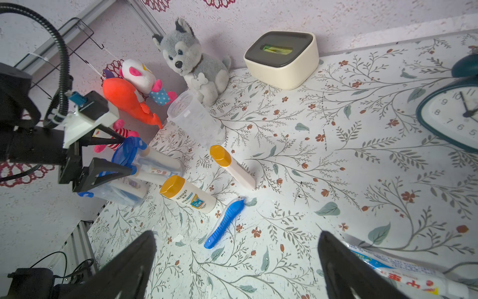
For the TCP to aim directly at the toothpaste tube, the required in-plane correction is 18.3 cm right and 11.4 cm down.
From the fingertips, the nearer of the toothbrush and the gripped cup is the toothbrush.
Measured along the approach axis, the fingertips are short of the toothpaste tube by 4.3 cm.
